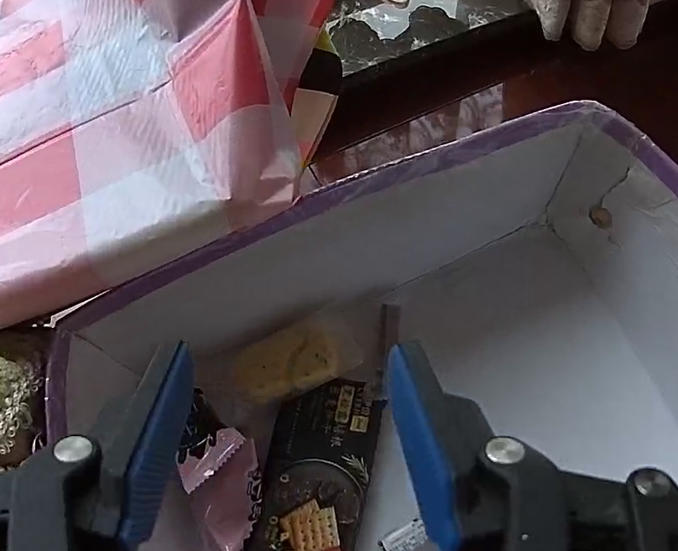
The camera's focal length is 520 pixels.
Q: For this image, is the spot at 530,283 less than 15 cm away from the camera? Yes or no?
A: No
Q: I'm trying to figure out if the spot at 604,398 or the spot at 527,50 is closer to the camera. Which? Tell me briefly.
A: The spot at 604,398, I think.
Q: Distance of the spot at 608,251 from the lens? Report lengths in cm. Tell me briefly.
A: 29.1 cm, roughly.
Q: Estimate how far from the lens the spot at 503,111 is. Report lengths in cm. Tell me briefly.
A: About 102.4 cm.
